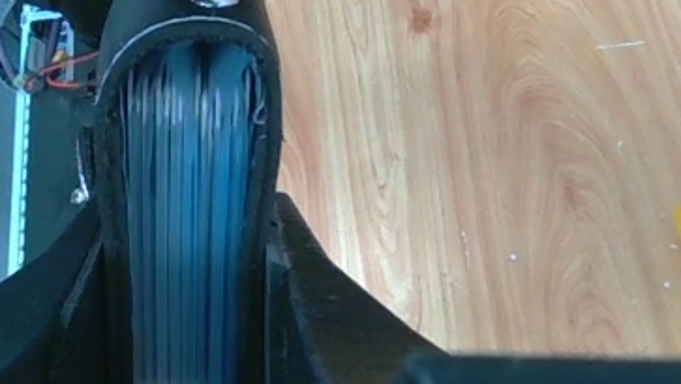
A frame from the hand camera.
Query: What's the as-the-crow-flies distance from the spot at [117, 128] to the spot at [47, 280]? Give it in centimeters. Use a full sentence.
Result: The estimated distance from the spot at [47, 280] to the spot at [117, 128] is 2.2 centimeters.
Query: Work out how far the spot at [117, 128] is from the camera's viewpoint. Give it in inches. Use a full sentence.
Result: The distance between the lens and the spot at [117, 128] is 4.1 inches.
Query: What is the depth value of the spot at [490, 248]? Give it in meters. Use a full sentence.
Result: The spot at [490, 248] sits 0.414 meters from the camera.
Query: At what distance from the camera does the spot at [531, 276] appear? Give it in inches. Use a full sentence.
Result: The spot at [531, 276] is at a depth of 15.9 inches.
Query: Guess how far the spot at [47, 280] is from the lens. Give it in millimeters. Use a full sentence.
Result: The camera is separated from the spot at [47, 280] by 97 millimeters.
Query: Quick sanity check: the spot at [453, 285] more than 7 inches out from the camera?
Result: yes
